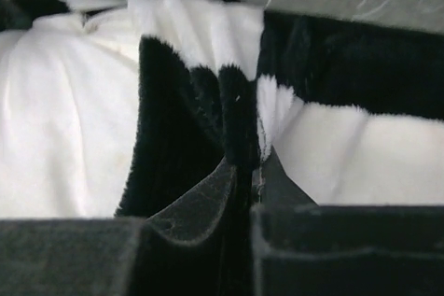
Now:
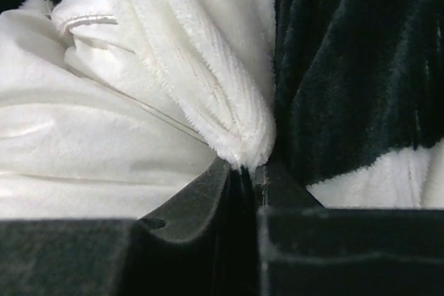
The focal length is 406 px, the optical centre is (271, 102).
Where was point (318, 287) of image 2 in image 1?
on the gripper
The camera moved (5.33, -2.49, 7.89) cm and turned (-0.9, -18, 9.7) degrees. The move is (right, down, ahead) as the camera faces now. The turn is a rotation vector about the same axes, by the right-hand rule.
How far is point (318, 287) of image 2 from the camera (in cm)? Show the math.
Match in image 1: it moves with the camera, so can't triangulate
Depth: about 3.0 cm
